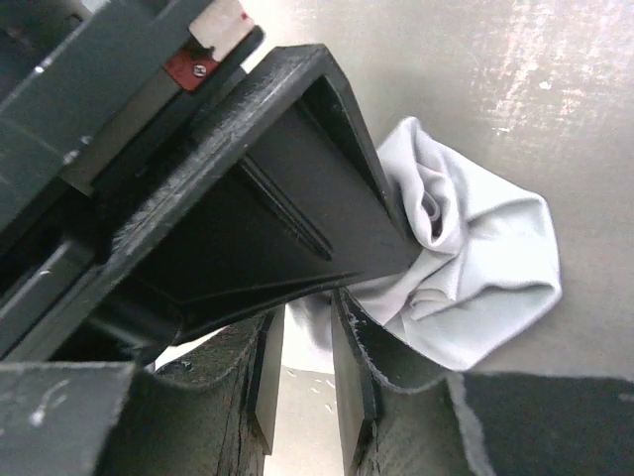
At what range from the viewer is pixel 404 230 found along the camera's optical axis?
0.122m

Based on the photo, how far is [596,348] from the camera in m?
0.120

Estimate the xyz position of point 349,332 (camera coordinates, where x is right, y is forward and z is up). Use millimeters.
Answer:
(8, 97, -23)

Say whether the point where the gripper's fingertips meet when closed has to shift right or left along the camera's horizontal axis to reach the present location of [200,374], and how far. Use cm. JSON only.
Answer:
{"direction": "left", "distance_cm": 1.7}

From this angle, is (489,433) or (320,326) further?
(320,326)

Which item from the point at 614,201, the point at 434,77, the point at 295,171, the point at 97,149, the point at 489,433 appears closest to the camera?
the point at 489,433

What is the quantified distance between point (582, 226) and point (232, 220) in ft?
0.338

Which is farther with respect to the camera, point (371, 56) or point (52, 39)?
point (371, 56)

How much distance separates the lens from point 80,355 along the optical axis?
2.92 inches

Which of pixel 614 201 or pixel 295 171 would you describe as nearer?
pixel 295 171

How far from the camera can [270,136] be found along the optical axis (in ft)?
0.272

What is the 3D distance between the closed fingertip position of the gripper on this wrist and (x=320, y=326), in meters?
0.027

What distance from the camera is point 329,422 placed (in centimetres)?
19.0

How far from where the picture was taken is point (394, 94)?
140 mm

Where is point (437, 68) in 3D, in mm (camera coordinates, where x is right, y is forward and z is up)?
(41, 130, 58)

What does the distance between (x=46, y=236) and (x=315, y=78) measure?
55mm

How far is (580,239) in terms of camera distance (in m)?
0.117

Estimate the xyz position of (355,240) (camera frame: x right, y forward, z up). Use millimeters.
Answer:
(11, 110, 0)

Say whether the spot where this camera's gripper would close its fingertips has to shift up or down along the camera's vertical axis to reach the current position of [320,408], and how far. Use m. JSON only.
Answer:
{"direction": "down", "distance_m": 0.063}

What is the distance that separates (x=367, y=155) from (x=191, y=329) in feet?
0.184

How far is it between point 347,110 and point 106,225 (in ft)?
0.166

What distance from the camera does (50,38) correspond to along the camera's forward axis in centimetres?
6.2

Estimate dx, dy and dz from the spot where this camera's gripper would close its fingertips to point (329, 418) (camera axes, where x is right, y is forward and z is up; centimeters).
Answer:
(1.0, 4.1, -6.7)

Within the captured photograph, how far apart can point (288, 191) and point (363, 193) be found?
0.076ft

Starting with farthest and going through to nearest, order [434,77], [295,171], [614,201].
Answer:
[434,77] → [614,201] → [295,171]

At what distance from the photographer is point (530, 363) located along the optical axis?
0.432 ft

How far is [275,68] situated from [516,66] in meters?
0.084
